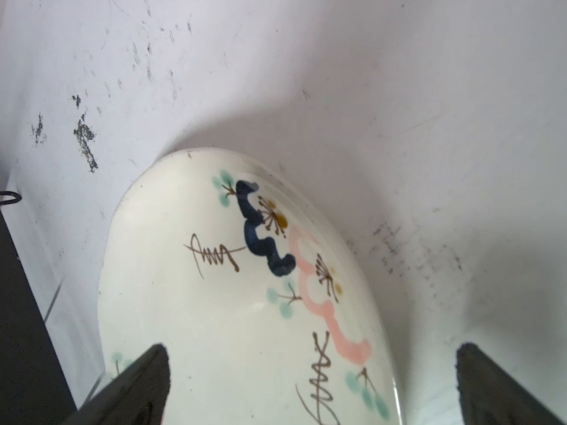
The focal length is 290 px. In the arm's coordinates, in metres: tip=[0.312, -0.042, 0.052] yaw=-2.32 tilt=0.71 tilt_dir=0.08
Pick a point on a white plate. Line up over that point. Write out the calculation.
White plate: pixel (233, 278)
Spot straight below the gripper: (343, 327)
Offset right in the picture ≈ -0.064 m
Offset up in the picture ≈ 0.009 m
Picture right, in the arm's axes = (cos(yaw), sin(yaw)) = (cos(-2.32), sin(-2.32)) = (-0.681, -0.732)
Picture up, in the arm's axes = (-sin(yaw), cos(yaw)) = (0.732, -0.681)
Move = offset right × picture right + offset up × picture up = -0.064 × (-0.681, -0.732) + 0.009 × (0.732, -0.681) = (0.050, 0.041) m
Goal = tip + move = (0.312, -0.042) + (0.050, 0.041) = (0.362, -0.001) m
Distance to move = √(0.050² + 0.041²) = 0.065 m
Lined up to begin with (within 0.02 m)? 0.065 ≥ 0.02, so no
